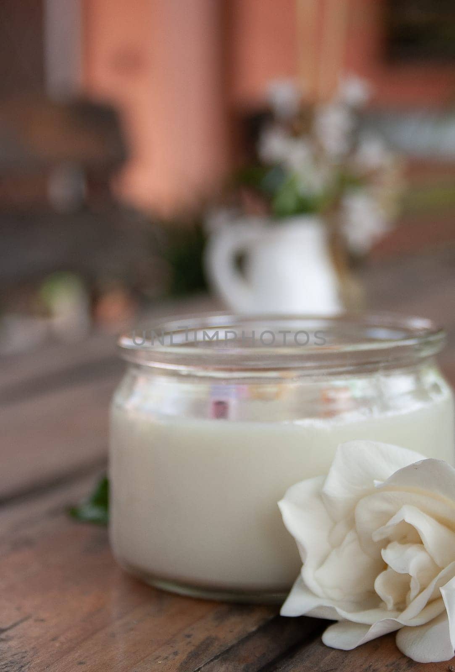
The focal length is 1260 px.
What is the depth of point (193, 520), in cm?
42.7
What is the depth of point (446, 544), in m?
0.404
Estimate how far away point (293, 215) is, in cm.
78.3
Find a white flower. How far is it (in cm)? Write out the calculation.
Location: (361, 221)
Edge pixels: (359, 190), (366, 253)
Apparent size = √((366 − 359)² + (253 − 190)²) = 63 px
Actual size ≈ 4.2 cm
Distance from the camera = focal length × actual size ÷ apparent size = 1260 × 4.2 ÷ 63 = 84.0 cm
